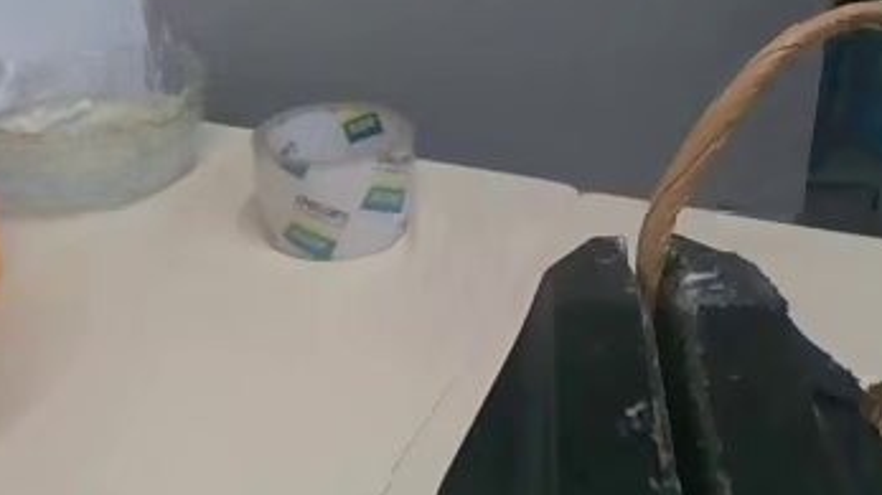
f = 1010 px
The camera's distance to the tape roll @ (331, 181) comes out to 530 millimetres.
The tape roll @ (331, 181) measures 86 millimetres across.
